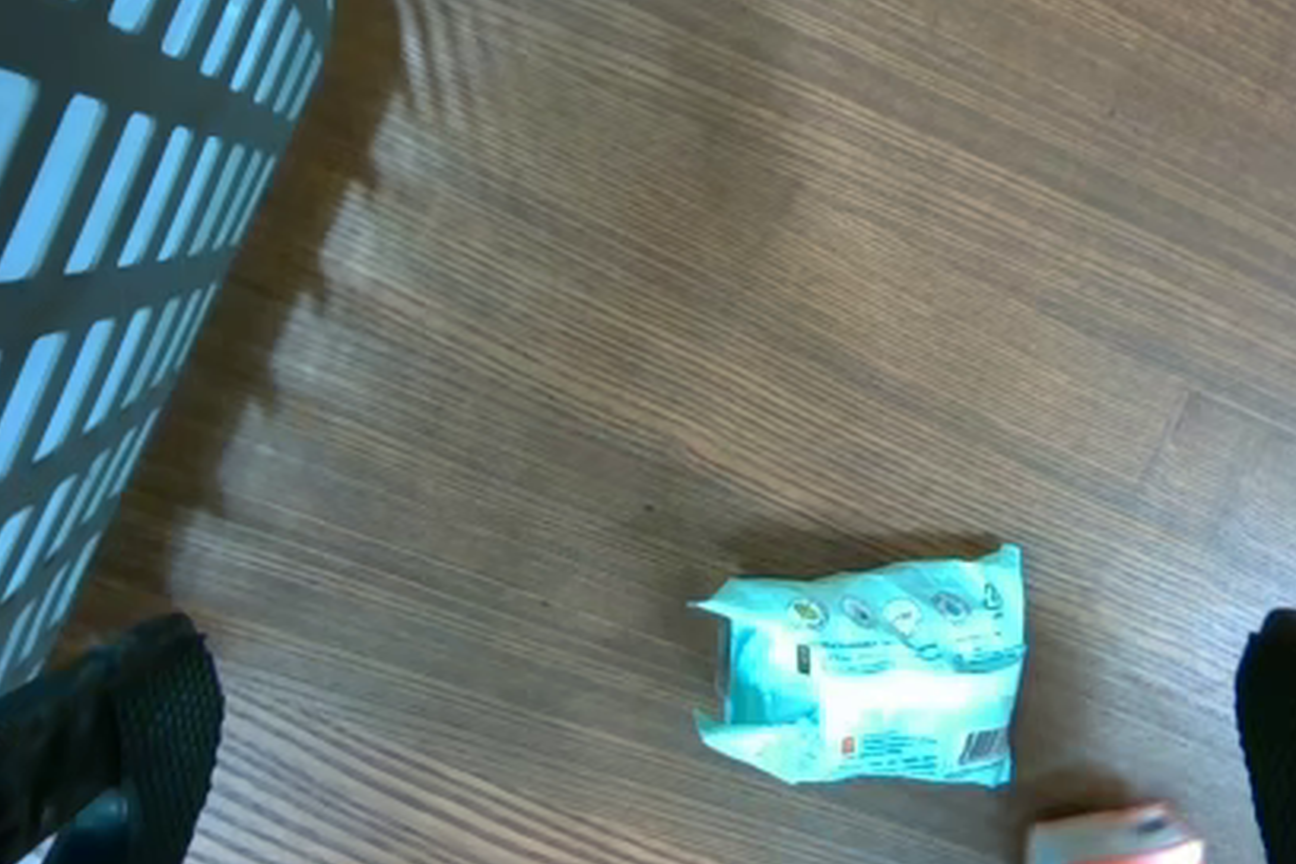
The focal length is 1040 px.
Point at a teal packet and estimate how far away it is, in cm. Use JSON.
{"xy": [868, 681], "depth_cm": 31.4}
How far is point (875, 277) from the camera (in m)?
0.350
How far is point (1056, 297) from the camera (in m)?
0.361
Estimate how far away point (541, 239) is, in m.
0.332
